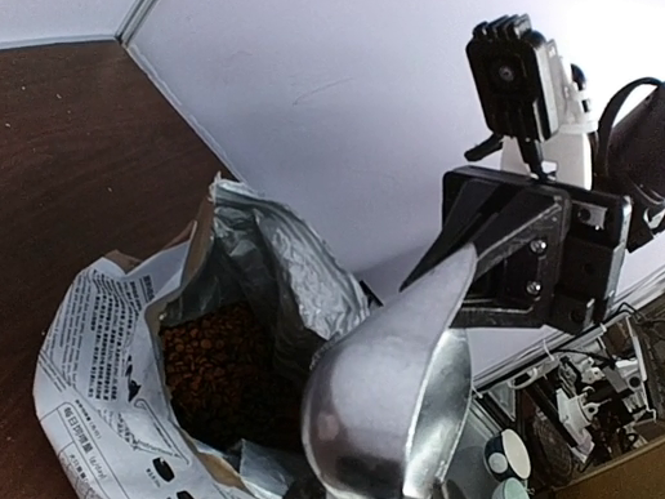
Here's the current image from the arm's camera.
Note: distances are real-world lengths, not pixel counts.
(1) How distant is the spot at pixel (516, 423) from the spot at pixel (473, 481)?
Solution: Looks like 0.36 m.
(2) How distant is the spot at pixel (498, 183) from the spot at pixel (43, 404)?
Solution: Looks like 0.30 m.
(3) How distant is the spot at pixel (297, 276) from the spot at pixel (557, 190)?
Solution: Looks like 0.15 m.
(4) From the camera, how far is the spot at pixel (498, 183)?
Solution: The spot at pixel (498, 183) sits about 0.19 m away.
(5) I need to know which of the spot at pixel (557, 190) and the spot at pixel (297, 276) is farther from the camera.
Solution: The spot at pixel (297, 276).
(6) Please tell me the depth of the spot at pixel (516, 423) as seen from the camera.
Solution: 0.98 m, roughly.
(7) How far is the spot at pixel (473, 481) from where the picture was taken?
Solution: The depth is 0.69 m.
